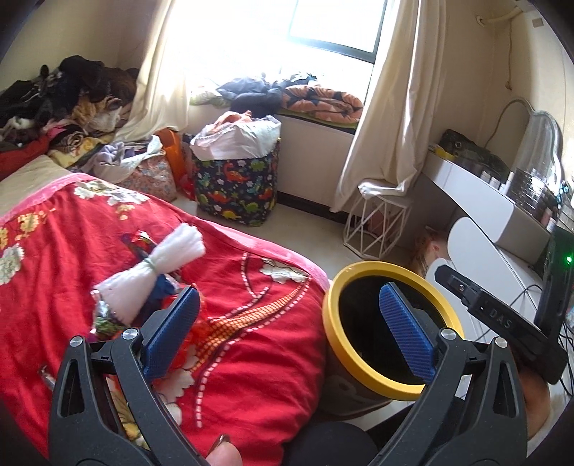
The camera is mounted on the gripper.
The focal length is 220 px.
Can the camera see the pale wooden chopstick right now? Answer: No
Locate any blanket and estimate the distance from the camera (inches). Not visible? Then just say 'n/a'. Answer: (250, 322), 9.9 inches
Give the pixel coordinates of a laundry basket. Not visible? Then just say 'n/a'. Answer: (236, 189)
